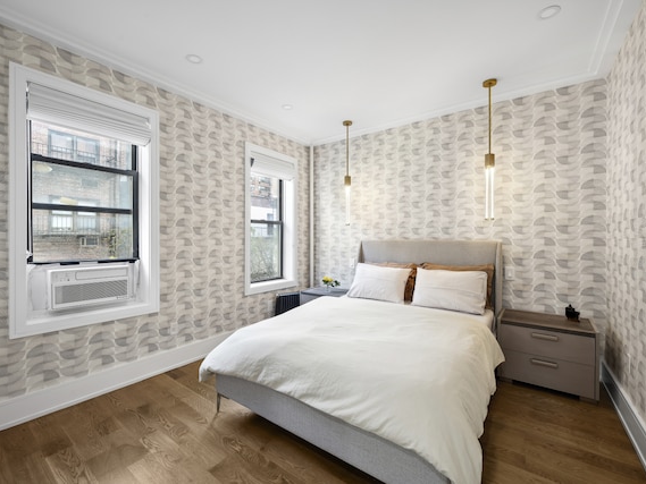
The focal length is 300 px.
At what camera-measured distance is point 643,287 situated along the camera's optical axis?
5.69ft

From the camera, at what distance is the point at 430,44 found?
2.21 metres

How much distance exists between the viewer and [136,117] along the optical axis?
8.50 feet

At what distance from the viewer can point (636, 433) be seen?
1.76m

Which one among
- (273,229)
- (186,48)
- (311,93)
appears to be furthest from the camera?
(273,229)

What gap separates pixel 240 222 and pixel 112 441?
2.19 metres

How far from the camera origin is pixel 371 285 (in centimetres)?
314

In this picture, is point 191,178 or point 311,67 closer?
point 311,67

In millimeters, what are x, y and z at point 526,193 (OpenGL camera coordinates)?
(1961, 472, -2896)

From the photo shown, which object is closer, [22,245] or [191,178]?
[22,245]

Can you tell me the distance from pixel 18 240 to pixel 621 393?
13.9 ft

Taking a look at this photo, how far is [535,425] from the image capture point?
6.52 ft

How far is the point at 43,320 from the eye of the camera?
2169 mm

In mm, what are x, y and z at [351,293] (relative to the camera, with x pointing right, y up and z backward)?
(306, -553, -3252)

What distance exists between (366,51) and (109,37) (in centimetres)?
187

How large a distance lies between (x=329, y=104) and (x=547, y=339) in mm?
2941

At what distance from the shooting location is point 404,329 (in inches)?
84.1

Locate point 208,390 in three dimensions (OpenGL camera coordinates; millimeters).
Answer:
(-944, -1222, -2468)

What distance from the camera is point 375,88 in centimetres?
287

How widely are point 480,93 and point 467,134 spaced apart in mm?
399

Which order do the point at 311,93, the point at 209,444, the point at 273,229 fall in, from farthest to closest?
the point at 273,229, the point at 311,93, the point at 209,444

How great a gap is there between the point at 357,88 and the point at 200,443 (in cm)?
308

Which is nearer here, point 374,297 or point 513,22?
point 513,22
